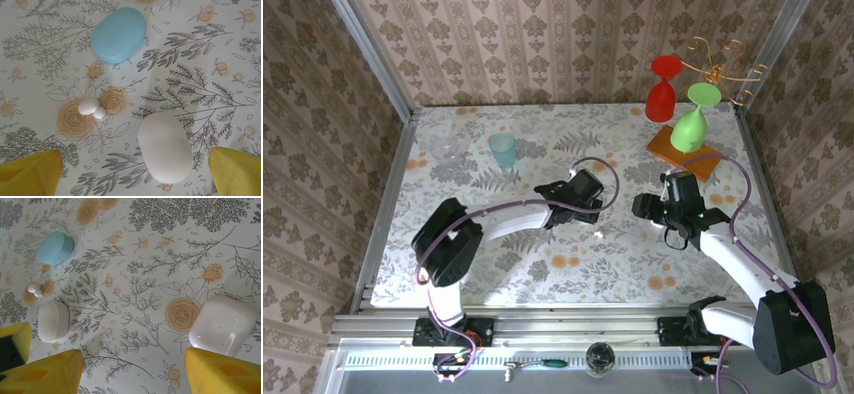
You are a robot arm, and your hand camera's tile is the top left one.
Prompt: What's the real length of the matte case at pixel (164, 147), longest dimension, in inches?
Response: 2.4 inches

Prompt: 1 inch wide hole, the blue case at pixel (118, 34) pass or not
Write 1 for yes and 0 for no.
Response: 0

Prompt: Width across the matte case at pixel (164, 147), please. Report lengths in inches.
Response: 1.6 inches

